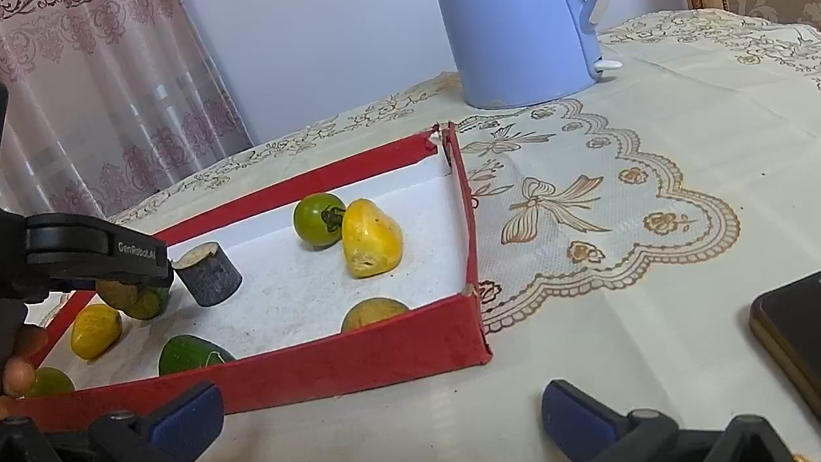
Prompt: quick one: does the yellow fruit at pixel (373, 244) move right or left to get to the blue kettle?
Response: right

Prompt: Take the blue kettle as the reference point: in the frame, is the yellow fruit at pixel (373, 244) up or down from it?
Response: down

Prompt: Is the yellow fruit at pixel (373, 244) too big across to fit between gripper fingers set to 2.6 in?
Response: No.

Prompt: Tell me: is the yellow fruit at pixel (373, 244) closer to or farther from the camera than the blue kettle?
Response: closer

